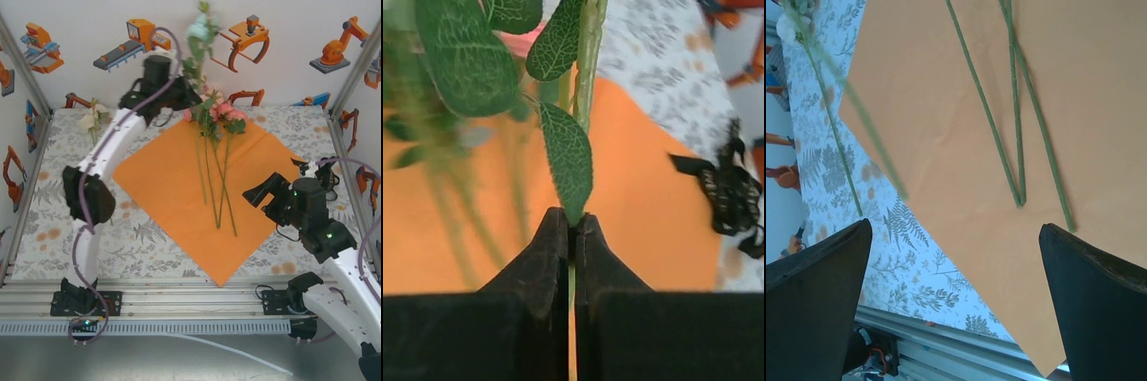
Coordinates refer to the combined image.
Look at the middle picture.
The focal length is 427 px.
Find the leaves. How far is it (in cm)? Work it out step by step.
Pixel: (459, 35)
Edges: (425, 50), (488, 22)
Apparent size = sqrt((488 - 425)**2 + (50 - 22)**2) = 69 px
Physical size ~ 1.8 cm
Depth = focal length * physical size / apparent size = 427 * 1.8 / 69 = 11.1 cm
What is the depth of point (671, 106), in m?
0.588
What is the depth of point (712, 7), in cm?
72.9
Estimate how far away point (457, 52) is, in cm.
11.1
